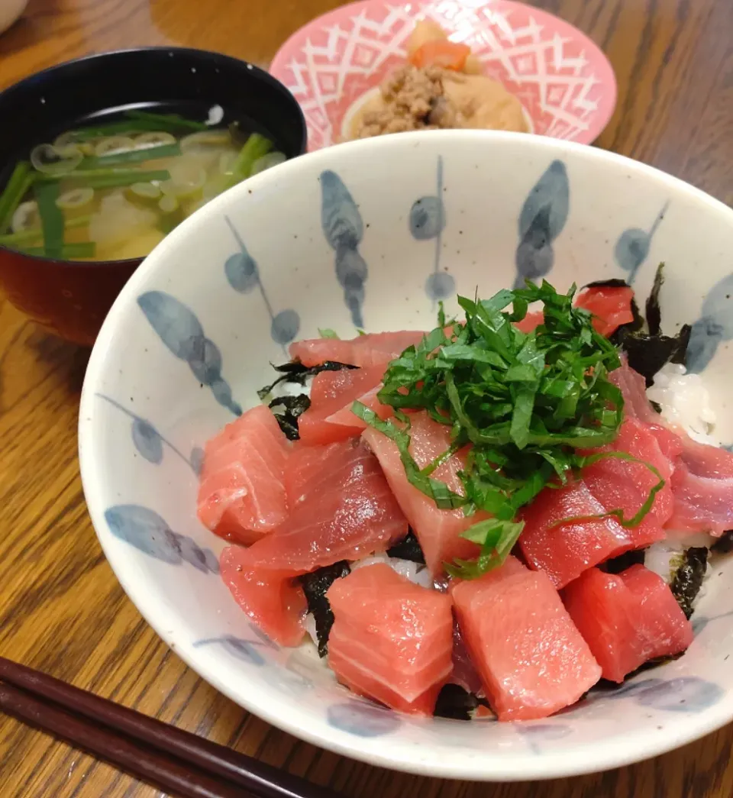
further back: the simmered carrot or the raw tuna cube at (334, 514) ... the simmered carrot
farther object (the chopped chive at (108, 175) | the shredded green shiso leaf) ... the chopped chive
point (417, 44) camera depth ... 42.4 cm
